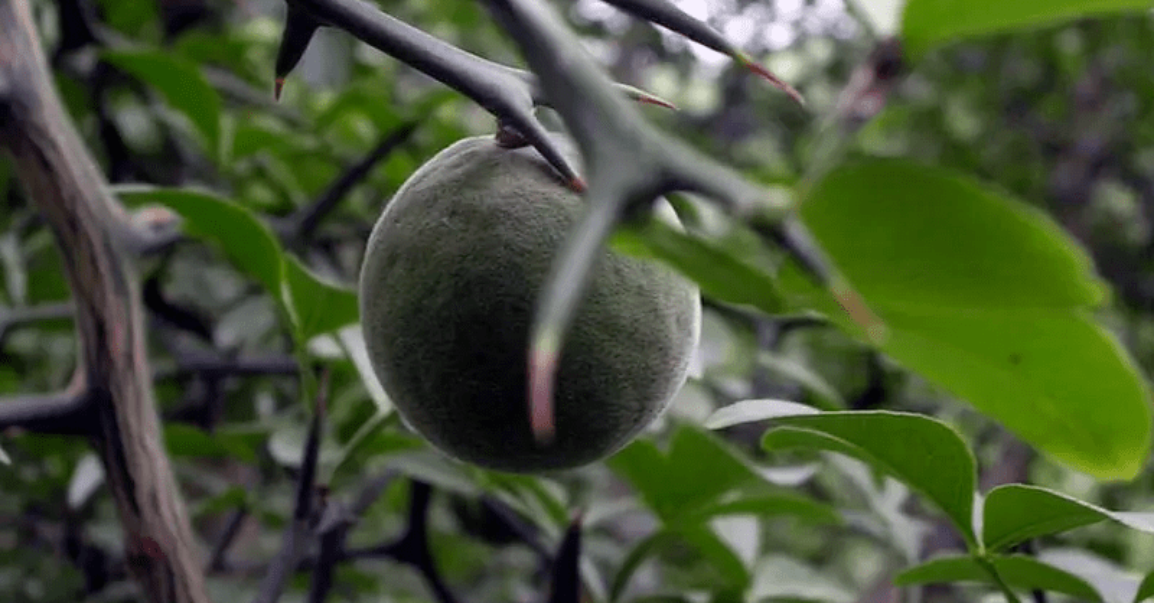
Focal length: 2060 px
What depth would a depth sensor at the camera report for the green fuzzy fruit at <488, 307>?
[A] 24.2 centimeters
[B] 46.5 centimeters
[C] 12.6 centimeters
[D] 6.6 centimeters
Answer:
A
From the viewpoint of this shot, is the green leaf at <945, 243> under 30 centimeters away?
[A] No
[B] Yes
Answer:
B
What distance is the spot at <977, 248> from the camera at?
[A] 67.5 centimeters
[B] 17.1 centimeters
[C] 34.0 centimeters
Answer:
B
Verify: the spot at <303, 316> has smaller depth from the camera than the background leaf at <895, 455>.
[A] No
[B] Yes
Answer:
A
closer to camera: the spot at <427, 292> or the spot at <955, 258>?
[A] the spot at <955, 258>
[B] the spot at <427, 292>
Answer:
A
